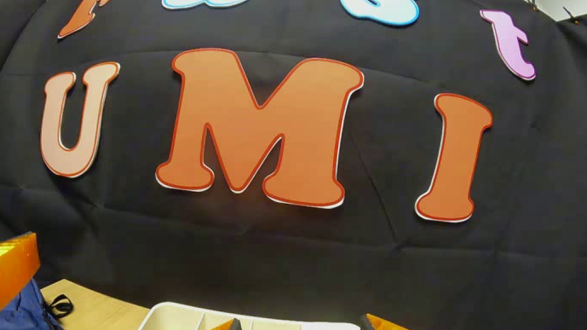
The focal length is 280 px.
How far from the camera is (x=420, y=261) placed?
0.496 m

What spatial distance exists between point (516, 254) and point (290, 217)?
597mm

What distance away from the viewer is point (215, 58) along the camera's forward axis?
0.501 m

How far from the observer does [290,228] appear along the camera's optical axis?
0.503m

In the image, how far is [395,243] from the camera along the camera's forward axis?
0.497 meters

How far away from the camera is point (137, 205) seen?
513 millimetres

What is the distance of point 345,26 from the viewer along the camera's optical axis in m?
0.515

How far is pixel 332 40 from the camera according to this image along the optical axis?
1.681 feet

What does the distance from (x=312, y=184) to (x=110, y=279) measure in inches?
23.31

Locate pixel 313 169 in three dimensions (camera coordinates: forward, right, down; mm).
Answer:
(494, 36, 8)

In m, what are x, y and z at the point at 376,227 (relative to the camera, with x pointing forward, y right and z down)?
(0.498, 0.161, 0.133)

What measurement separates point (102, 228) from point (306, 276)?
0.492 m

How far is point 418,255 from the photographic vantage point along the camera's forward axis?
496 mm

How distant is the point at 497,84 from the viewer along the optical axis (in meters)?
0.506

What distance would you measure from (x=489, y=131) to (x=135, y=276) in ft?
3.014

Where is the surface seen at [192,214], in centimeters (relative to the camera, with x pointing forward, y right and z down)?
(50.9, -20.3, 10.7)

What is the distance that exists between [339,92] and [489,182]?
1.304 ft

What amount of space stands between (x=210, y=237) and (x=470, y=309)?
2.203 ft
